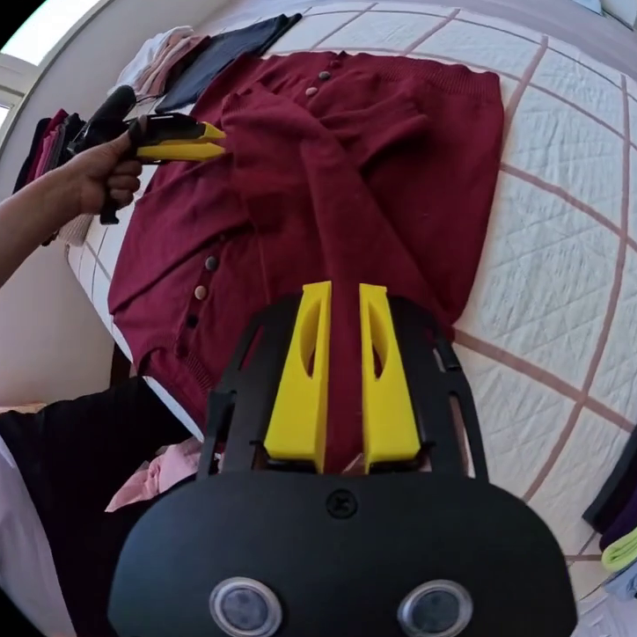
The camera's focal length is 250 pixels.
Of the pair point (200, 270) and point (272, 144), the one farther out is point (200, 270).
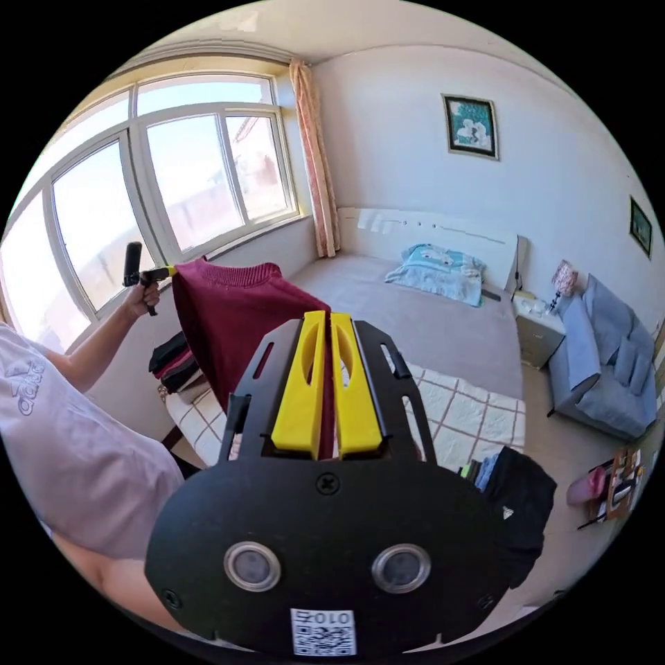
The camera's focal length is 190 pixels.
Of the pair point (216, 234) and point (289, 422), the one farther out is point (216, 234).
